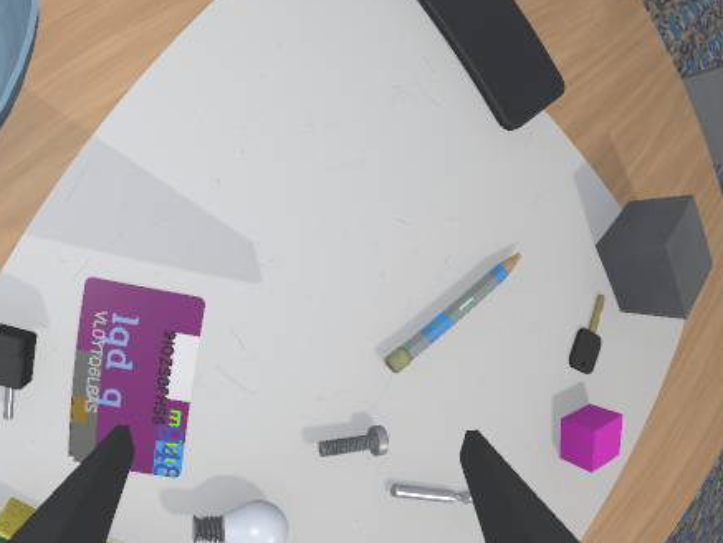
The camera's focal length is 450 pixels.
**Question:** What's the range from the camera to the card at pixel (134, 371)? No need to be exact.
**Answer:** around 171 mm

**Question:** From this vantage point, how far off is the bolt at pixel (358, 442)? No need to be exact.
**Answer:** around 201 mm

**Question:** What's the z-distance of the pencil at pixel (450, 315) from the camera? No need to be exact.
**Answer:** around 220 mm

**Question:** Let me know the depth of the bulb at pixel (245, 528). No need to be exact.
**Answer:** around 168 mm

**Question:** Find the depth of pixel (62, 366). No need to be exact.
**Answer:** around 159 mm

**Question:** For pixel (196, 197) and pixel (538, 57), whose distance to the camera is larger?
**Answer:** pixel (538, 57)

